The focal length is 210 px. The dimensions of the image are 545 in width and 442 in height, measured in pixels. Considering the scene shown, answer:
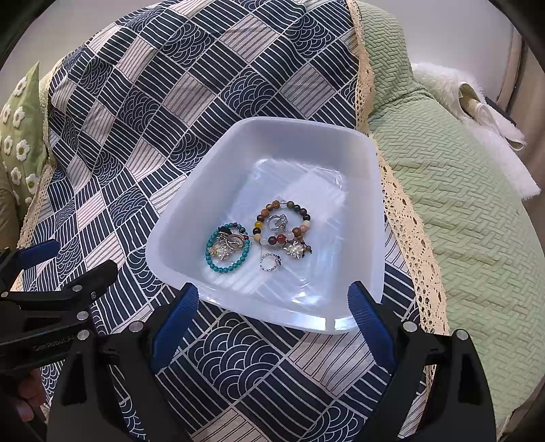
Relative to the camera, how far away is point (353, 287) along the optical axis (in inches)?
4.09

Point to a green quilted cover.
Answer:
[459, 211]

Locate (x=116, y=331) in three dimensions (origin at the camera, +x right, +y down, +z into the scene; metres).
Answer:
(-0.184, 0.125, 0.176)

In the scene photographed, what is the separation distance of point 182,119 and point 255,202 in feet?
0.675

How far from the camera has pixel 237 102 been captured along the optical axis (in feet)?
0.965

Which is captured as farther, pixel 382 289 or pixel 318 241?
pixel 318 241

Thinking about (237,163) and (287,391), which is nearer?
(287,391)

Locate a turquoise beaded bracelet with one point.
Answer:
(227, 253)

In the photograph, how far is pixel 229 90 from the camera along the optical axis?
28.8 centimetres

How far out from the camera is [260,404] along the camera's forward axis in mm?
145

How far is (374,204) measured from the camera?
0.629 feet

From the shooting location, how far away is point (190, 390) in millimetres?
149

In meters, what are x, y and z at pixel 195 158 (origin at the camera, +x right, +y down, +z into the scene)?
(-0.137, -0.123, 0.352)

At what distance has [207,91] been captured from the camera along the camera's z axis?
0.287m

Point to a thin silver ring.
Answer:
[270,262]

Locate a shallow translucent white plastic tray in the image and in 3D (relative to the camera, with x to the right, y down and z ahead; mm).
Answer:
[290, 135], at (30, -144, 311)

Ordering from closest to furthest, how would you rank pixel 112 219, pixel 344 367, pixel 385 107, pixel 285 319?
pixel 285 319, pixel 344 367, pixel 112 219, pixel 385 107

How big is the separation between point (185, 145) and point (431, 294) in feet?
1.379

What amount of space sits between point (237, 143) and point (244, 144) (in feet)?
0.059

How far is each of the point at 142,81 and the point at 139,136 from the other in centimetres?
11.0

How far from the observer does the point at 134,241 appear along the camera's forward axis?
9.89 inches
